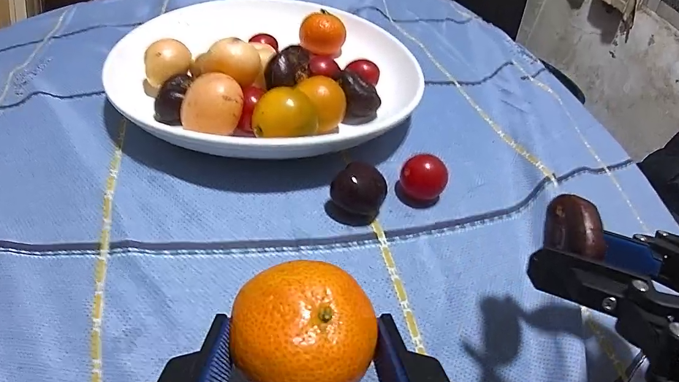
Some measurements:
Which side of the mandarin seen at (302, 324), right or left from the camera's view, can a gripper come in from sideways with no risk of bumping the red tomato seen at (424, 171)?

left

With equal real widths, which would appear narrower in the image: the red tomato seen at (424, 171) or the brown wrinkled fruit seen at (575, 227)?

the red tomato

To get the red tomato seen at (424, 171) sliding toward the brown wrinkled fruit seen at (575, 227), which side of it do I hit, right or left, camera view?

left

Where would the brown wrinkled fruit seen at (575, 227) land, bottom or top, once the image is given a quarter-turn counterclockwise?

top

Considering only the red tomato seen at (424, 171) and the mandarin seen at (302, 324), is the red tomato seen at (424, 171) in the foreground or the background?

the background

